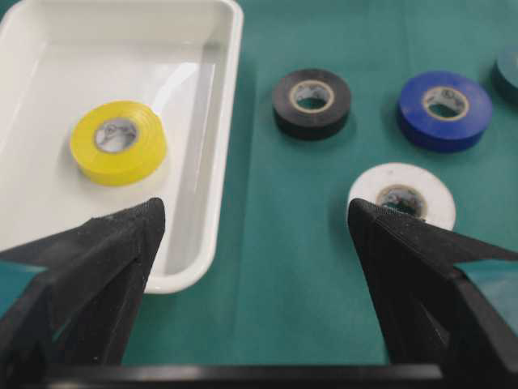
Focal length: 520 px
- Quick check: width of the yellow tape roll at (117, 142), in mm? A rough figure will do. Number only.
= 73
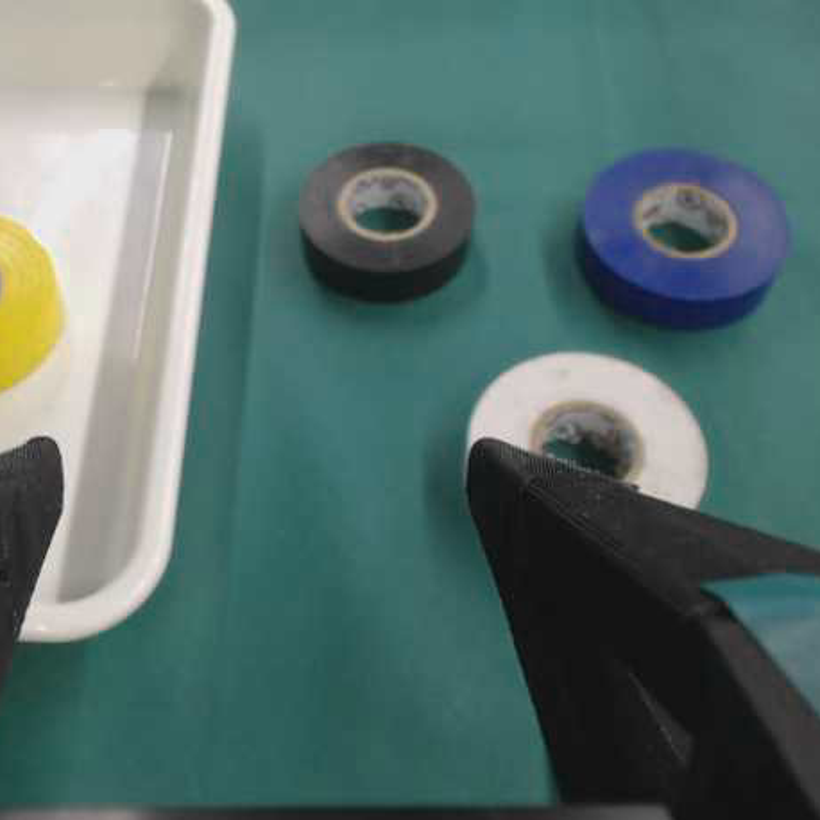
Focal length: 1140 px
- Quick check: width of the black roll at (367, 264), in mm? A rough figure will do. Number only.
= 64
